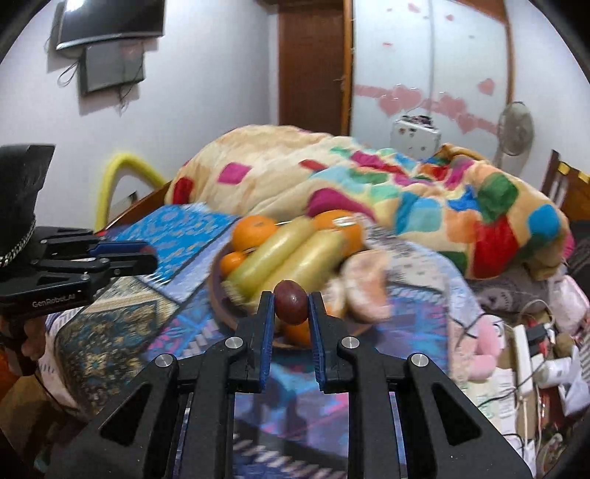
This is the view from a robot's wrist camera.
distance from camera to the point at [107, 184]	928 mm.
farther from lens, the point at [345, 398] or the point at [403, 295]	The point at [403, 295].
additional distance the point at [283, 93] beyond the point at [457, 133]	970 mm.
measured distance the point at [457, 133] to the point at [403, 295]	2000 mm.
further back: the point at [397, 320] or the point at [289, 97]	The point at [289, 97].
